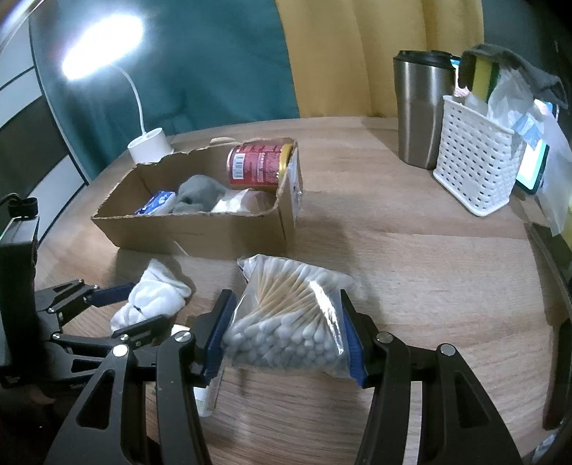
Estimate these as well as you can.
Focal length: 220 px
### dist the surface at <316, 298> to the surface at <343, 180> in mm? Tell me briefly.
About 204 millimetres apart.

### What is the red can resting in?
An open cardboard box

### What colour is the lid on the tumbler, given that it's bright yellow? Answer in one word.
Black

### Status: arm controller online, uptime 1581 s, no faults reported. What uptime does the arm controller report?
1581 s

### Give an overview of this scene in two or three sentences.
A black gripper with blue inner pads holds a clear bag of white-tipped sticks above a wooden tabletop, with another black robotic mechanism at the left. Behind it are an open cardboard box of assorted items, a lit white lamp, a metal tumbler and a filled white basket. Teal and tan curtains hang in the background.

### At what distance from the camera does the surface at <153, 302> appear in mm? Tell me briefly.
Somewhere near 165 millimetres.

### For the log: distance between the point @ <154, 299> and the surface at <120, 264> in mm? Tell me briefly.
My estimate is 133 millimetres.

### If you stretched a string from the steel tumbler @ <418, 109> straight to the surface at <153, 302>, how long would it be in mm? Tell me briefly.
That's roughly 361 millimetres.

